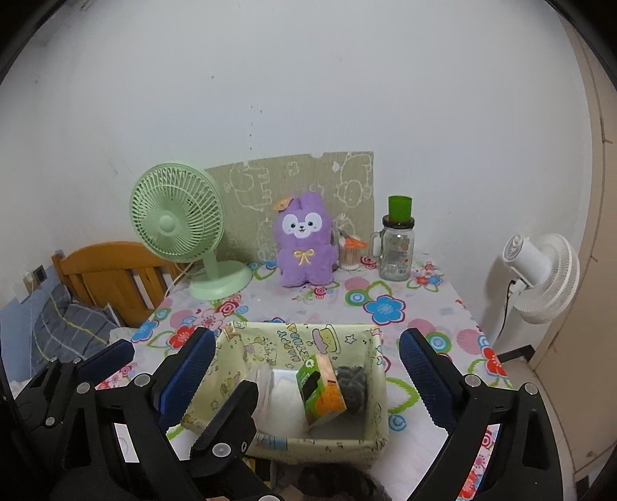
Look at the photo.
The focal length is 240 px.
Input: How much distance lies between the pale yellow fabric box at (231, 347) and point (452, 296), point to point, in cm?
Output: 43.9 centimetres
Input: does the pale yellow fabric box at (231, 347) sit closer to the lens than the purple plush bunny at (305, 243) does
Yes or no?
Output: Yes
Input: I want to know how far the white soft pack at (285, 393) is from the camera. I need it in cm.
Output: 27.0 centimetres
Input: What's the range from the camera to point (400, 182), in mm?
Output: 549 millimetres
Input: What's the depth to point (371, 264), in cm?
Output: 59.6 centimetres
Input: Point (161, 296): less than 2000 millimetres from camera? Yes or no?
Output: Yes
